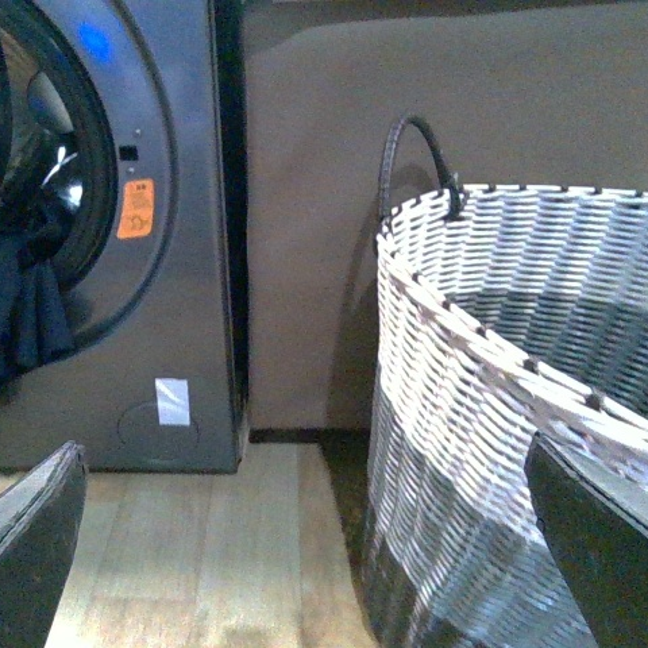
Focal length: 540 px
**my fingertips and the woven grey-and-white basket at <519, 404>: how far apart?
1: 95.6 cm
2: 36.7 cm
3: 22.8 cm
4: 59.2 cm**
3

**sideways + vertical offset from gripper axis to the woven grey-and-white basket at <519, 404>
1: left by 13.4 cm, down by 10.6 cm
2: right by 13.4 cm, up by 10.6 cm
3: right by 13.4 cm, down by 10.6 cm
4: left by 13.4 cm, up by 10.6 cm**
3

